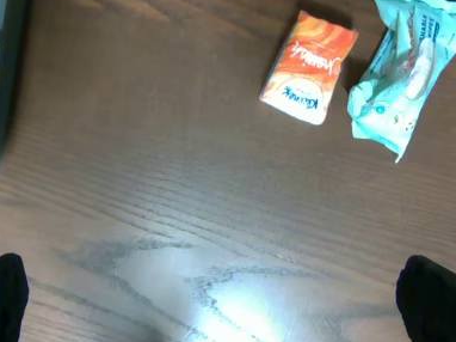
Is it accurate to tell a viewer of this photo that the orange packet near (x=301, y=80) sits on the right side of the teal packet near (x=429, y=20)?
no

If the robot exchanged the positions of the teal packet near (x=429, y=20) and the orange packet near (x=301, y=80), would the orange packet near (x=301, y=80) appear on the left or right of the teal packet near (x=429, y=20)?
right

Suppose you tipped the photo onto its side so its top edge faced right. Which of the orange packet near (x=301, y=80) or the teal packet near (x=429, y=20) would sit nearer the right edge?
the teal packet

